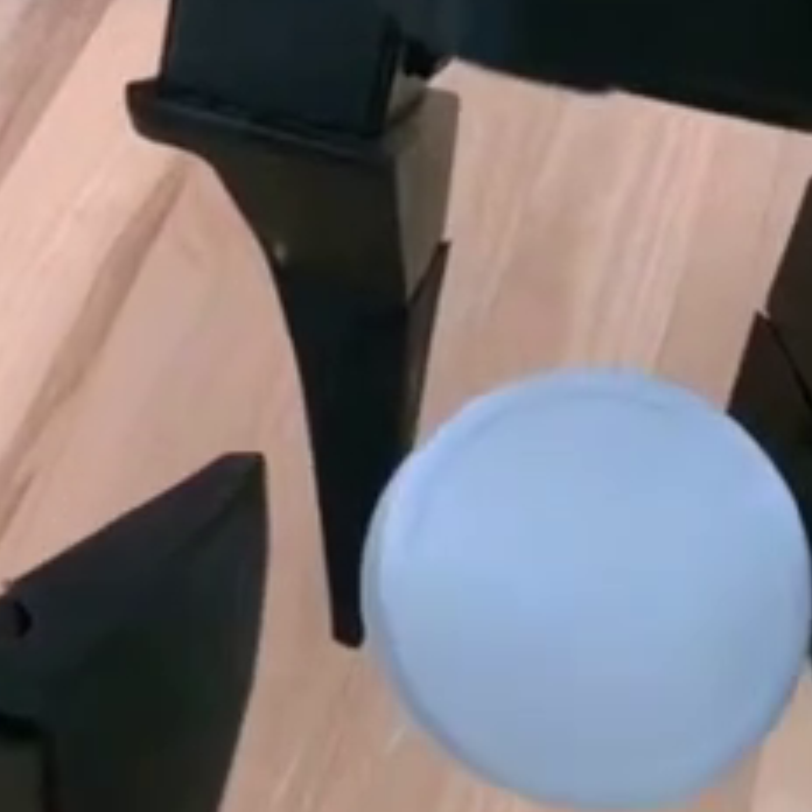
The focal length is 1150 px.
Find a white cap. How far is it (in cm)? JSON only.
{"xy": [589, 554], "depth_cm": 9.6}
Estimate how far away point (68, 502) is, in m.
0.281
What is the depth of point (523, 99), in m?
0.343
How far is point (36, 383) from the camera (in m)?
0.294
